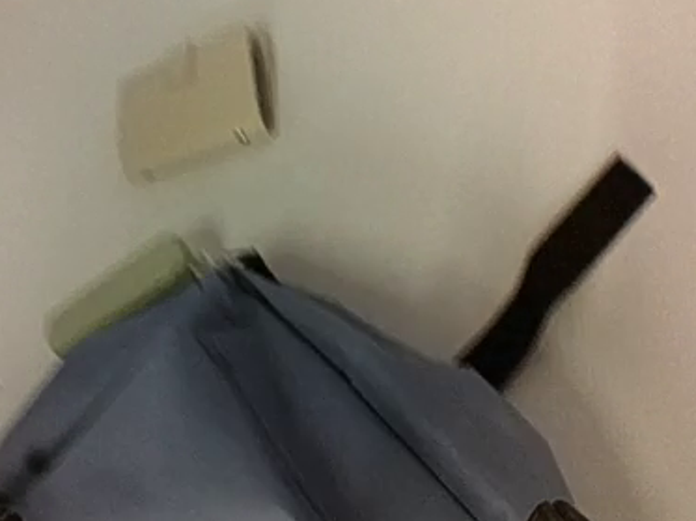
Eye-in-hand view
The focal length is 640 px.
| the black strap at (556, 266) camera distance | 11.3 inches |
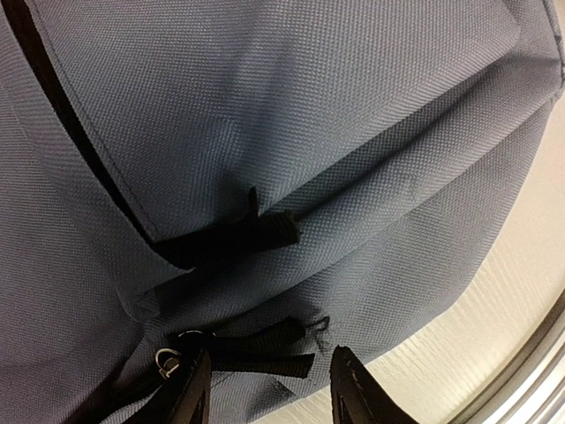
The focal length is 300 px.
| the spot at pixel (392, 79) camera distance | 3.0 inches |
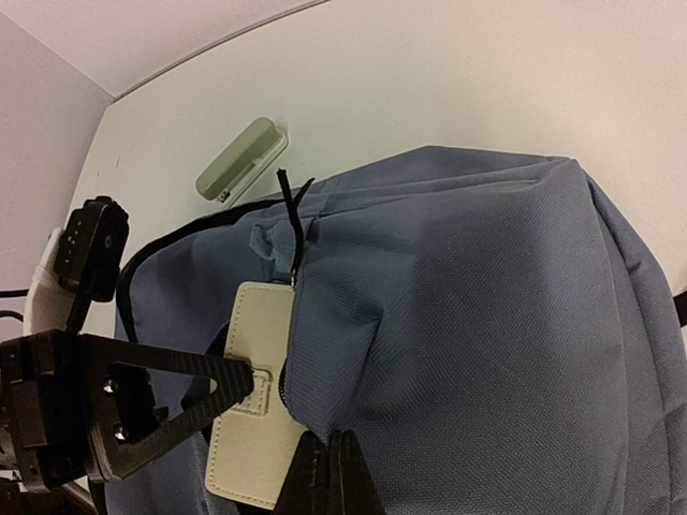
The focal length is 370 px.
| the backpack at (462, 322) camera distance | 7.8 inches |
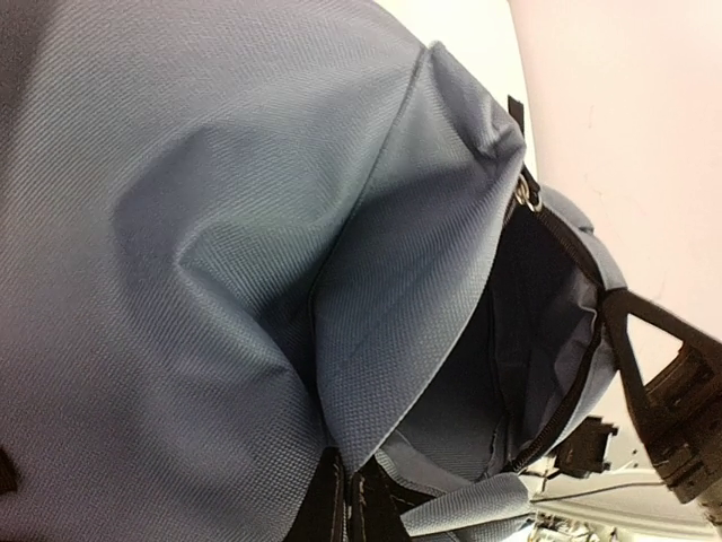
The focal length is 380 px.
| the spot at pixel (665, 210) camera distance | 19.0 inches |
